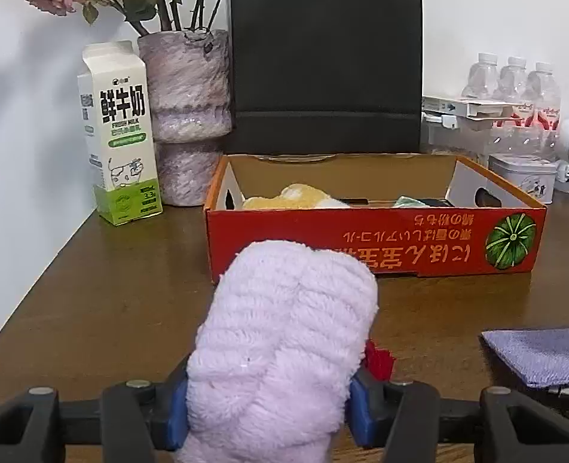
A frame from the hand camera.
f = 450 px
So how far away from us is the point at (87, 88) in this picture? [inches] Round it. 19 inches
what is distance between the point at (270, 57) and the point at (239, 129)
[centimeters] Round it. 10 centimeters
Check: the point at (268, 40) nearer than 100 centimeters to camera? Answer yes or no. yes
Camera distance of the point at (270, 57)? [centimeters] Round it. 55 centimeters
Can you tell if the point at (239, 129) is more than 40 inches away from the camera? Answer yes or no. no
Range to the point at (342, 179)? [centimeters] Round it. 60 centimeters
